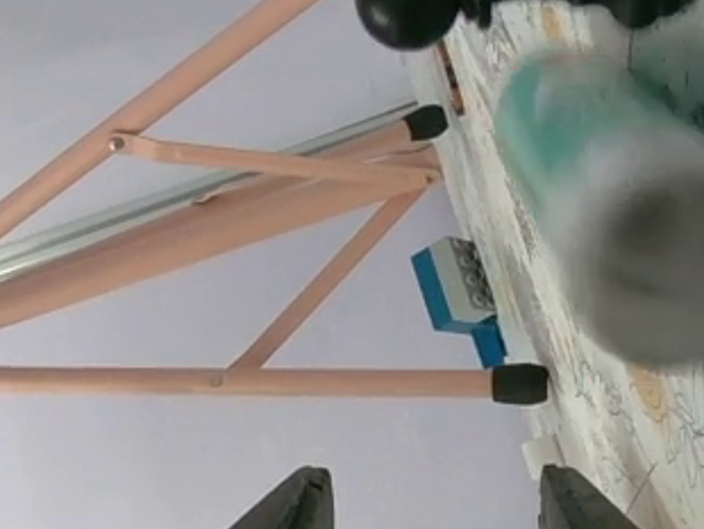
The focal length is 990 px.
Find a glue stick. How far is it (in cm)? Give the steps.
Location: (659, 216)
Opposite edges: (566, 290), (692, 126)
Apparent size = sqrt((692 - 566)^2 + (290 - 126)^2) = 207 px
True size ≈ 2.1 cm
Distance from the camera = focal length * true size / apparent size = 990 * 2.1 / 207 = 10.0 cm
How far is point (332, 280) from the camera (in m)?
0.490
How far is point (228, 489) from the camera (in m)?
1.032
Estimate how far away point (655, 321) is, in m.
0.103
